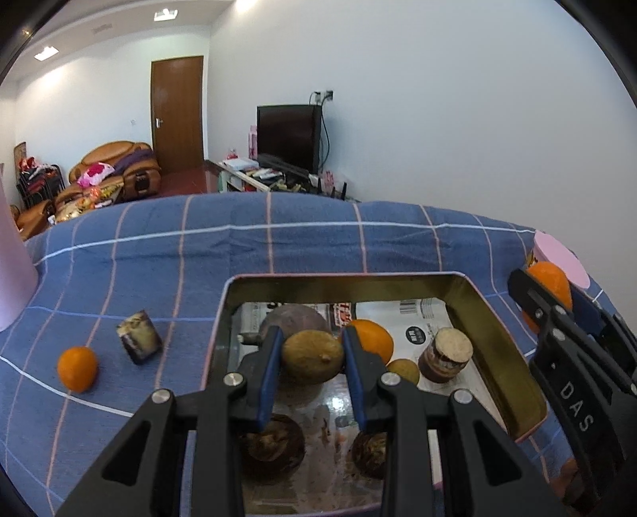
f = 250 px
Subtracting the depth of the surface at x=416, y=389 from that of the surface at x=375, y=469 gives 21 mm.
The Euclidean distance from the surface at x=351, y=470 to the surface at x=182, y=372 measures 132 mm.
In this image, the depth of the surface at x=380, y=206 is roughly 257 mm.
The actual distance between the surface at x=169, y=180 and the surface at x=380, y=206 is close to 3759 mm.
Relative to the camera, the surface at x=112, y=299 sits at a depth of 188 mm.
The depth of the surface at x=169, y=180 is 3020 mm.
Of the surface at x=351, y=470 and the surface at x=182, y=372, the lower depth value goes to the surface at x=351, y=470.
